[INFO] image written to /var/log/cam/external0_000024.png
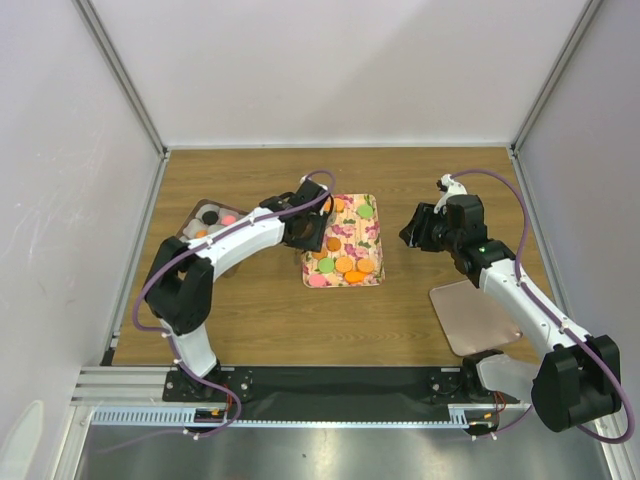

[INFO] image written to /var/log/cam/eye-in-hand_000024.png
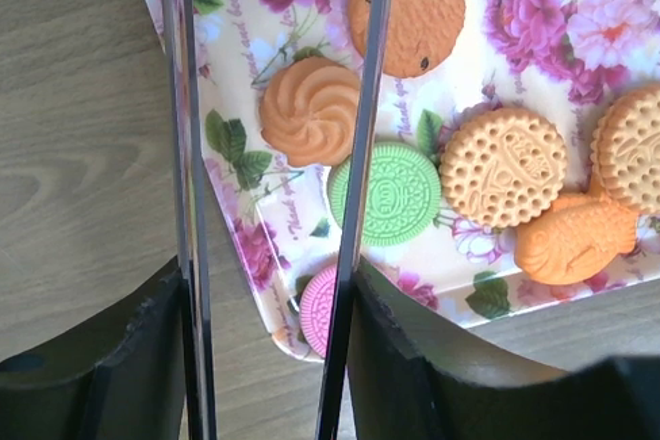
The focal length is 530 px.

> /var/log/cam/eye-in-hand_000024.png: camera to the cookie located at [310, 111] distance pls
It's roughly 19.0 cm from the lens.
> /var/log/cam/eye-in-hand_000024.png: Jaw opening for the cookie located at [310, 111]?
3.5 cm
